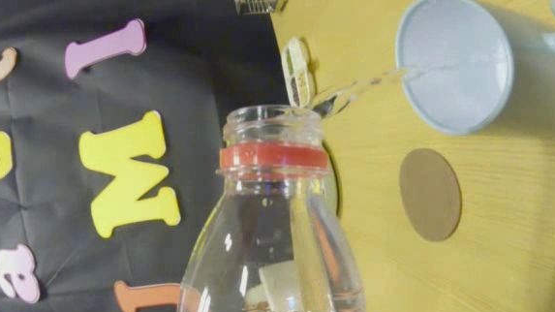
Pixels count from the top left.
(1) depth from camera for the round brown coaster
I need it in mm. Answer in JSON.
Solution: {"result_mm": 258}
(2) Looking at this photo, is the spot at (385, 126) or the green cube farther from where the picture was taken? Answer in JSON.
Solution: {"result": null}
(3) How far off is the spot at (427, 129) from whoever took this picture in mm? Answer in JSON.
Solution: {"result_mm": 256}
